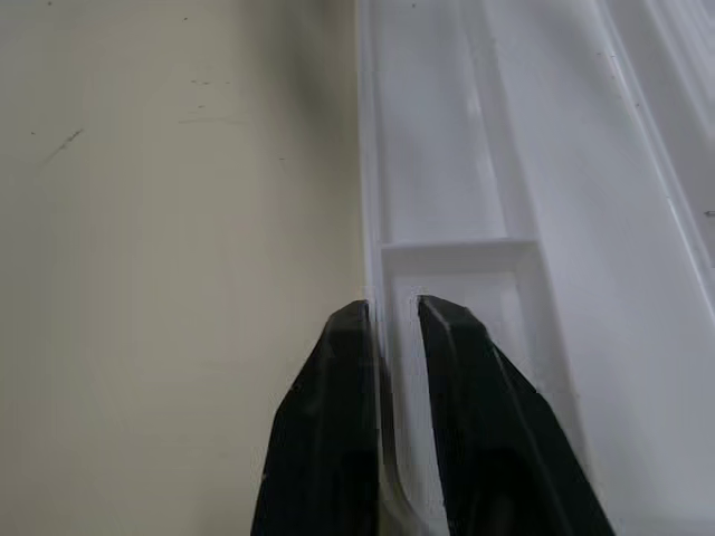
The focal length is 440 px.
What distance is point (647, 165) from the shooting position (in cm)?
11.7

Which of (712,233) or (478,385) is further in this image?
(712,233)

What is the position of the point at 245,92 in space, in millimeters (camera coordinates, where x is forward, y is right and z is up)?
(147, -36, 59)

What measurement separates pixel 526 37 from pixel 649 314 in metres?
0.098

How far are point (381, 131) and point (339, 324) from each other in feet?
0.238

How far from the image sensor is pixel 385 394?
94 mm

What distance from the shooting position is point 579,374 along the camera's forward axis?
9.6cm

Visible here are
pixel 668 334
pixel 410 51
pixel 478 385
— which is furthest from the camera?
pixel 410 51

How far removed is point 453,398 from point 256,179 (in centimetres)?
8.9

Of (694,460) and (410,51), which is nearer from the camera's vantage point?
(694,460)

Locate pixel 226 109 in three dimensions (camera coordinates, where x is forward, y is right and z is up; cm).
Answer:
(14.4, -4.1, 5.2)

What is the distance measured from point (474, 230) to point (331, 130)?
5.5cm

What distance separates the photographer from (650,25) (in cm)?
13.1

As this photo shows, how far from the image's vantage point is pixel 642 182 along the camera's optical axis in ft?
0.376

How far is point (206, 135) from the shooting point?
0.141 metres

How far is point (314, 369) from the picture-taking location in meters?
0.074

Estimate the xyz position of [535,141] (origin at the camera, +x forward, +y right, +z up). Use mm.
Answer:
(120, 50, 35)

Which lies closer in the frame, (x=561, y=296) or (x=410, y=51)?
(x=561, y=296)

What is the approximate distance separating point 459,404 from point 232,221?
8.5 centimetres

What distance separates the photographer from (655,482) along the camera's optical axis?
0.290 feet

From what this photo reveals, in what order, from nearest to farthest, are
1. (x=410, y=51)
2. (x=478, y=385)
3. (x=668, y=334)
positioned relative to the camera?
(x=478, y=385) < (x=668, y=334) < (x=410, y=51)

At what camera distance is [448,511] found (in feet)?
0.228
